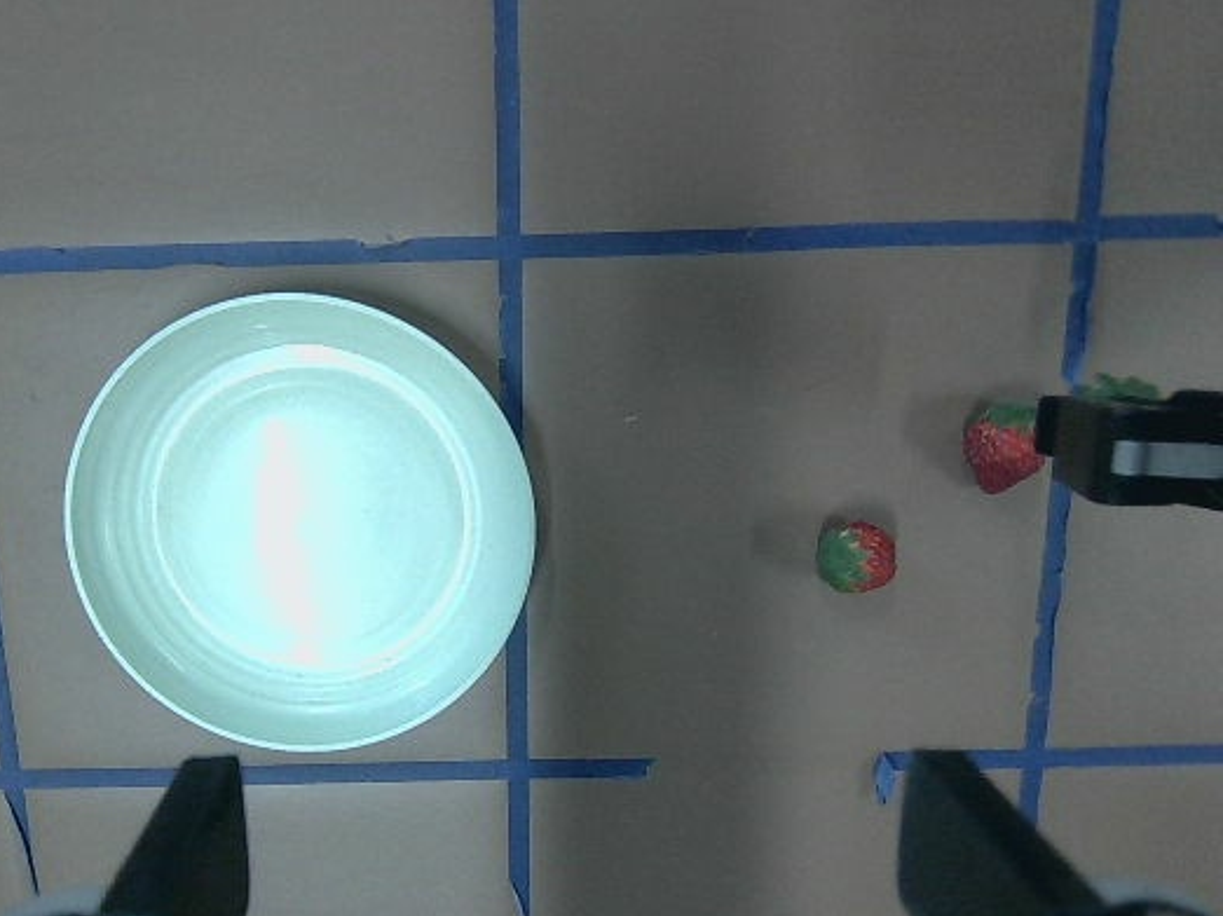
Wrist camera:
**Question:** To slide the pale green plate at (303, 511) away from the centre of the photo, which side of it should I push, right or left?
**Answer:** Right

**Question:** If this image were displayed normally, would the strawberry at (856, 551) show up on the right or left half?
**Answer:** Right

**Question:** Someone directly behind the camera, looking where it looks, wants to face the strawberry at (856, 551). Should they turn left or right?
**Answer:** Right

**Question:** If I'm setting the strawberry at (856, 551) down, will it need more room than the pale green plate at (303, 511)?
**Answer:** No

